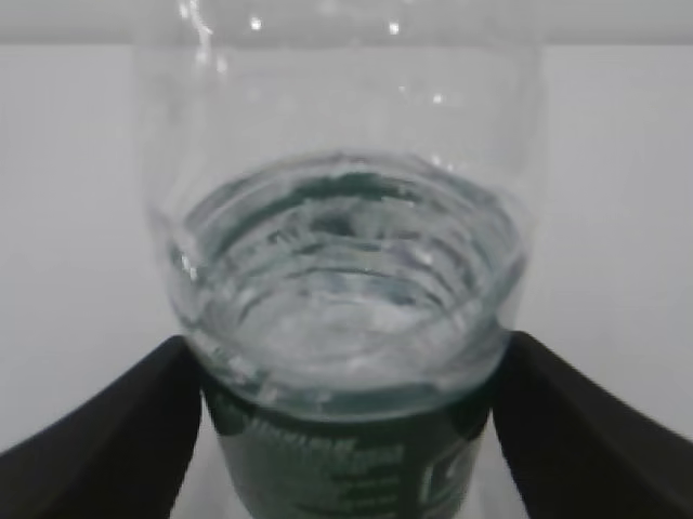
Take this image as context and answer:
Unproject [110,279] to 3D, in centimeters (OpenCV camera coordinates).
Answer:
(-9.0, 1.5, 20.1)

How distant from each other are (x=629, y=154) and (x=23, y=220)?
0.914 ft

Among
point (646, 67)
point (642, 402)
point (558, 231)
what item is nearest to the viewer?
point (642, 402)

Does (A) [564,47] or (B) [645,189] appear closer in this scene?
(B) [645,189]

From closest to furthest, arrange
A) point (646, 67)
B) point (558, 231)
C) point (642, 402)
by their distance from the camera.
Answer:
point (642, 402)
point (558, 231)
point (646, 67)

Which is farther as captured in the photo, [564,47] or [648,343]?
[564,47]

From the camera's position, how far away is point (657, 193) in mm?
236

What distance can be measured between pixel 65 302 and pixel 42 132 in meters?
0.133

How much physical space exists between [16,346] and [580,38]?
1.224 ft

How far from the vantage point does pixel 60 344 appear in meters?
0.179

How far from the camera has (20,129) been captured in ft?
0.934

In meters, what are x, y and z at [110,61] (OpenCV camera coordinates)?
(-0.156, -0.117, 0.350)

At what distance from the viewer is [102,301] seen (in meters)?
0.193

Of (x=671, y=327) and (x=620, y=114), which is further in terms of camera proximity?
(x=620, y=114)

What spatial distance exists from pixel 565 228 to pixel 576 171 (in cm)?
4.4

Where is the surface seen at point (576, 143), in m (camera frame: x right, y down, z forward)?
(0.114, -0.049, 0.269)

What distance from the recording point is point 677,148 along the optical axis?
262 mm

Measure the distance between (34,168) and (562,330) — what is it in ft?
0.802

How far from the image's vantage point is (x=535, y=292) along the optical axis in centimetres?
19.4

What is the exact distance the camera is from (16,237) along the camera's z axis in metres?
0.219

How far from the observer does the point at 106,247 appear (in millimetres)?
215

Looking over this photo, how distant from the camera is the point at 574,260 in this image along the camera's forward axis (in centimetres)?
20.6
